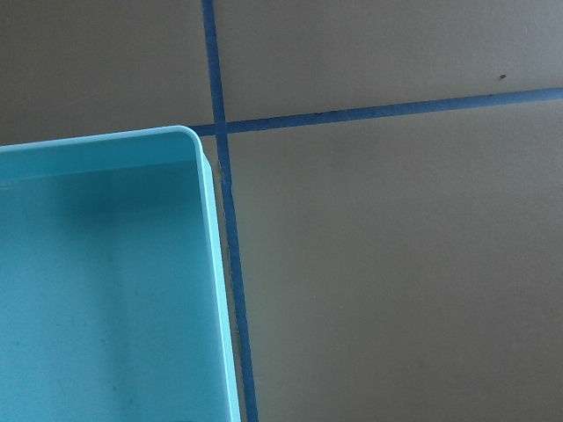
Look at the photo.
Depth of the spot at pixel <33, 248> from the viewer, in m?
It's 0.365 m away.
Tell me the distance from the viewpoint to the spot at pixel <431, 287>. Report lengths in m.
It's about 0.377 m away.
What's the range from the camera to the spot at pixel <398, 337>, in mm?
I'd say 378 mm.
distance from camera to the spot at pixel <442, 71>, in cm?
The spot at pixel <442, 71> sits about 37.4 cm away.
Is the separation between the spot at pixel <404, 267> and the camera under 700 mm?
Yes.
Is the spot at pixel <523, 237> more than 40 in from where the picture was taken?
No.
